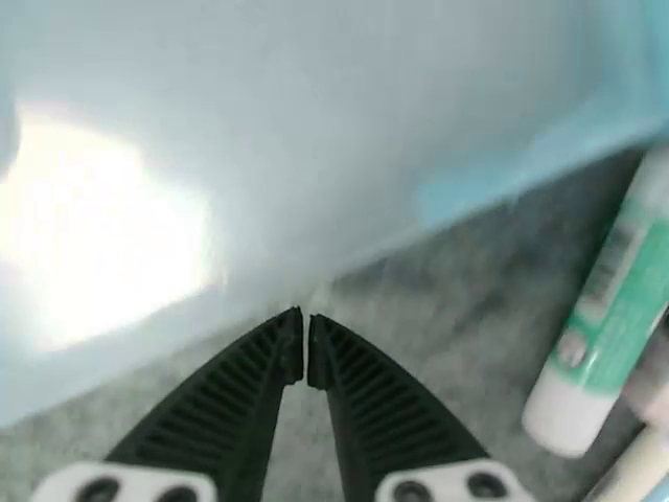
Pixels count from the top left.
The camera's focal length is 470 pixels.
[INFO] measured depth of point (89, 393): 6.0 inches.
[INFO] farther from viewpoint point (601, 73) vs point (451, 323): Point (451, 323).
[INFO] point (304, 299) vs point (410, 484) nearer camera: Point (410, 484).
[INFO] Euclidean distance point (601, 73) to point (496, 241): 1.9 inches.
